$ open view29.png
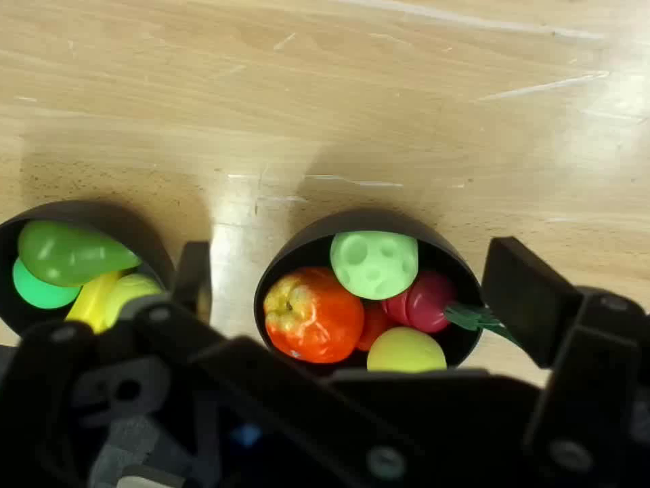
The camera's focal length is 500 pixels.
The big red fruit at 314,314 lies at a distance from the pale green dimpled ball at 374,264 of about 5.7 centimetres.
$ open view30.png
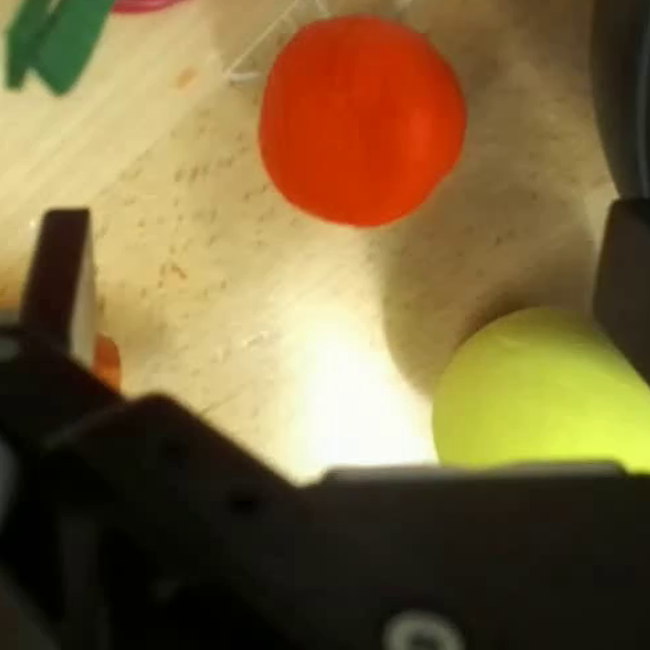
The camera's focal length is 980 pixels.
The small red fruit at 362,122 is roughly 3.9 centimetres across.
